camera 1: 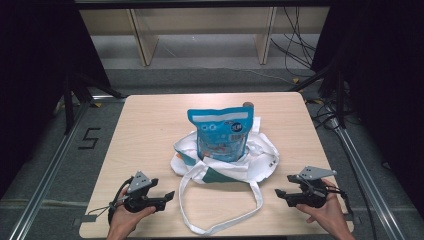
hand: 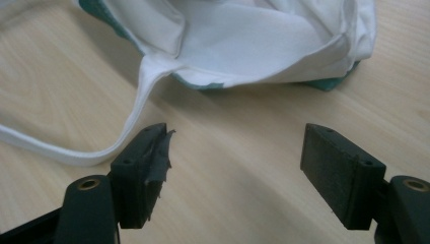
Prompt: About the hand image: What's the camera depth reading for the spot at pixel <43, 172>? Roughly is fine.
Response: 160 millimetres.

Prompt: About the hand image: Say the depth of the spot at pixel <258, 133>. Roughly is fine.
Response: 162 millimetres.

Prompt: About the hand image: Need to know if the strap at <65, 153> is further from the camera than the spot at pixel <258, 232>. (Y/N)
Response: Y.

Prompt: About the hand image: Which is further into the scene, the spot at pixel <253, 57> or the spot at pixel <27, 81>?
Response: The spot at pixel <27, 81>.

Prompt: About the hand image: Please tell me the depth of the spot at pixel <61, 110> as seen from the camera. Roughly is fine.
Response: 185 millimetres.

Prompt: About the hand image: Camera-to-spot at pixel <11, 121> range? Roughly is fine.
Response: 184 millimetres.

